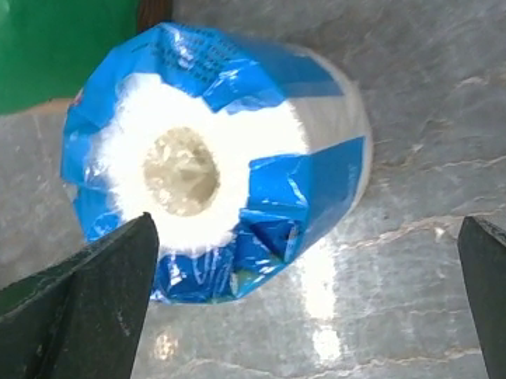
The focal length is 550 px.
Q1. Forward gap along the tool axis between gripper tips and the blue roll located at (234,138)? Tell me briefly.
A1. Something like 5.4 centimetres.

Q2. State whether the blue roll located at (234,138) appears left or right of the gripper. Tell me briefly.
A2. Left for the blue roll located at (234,138).

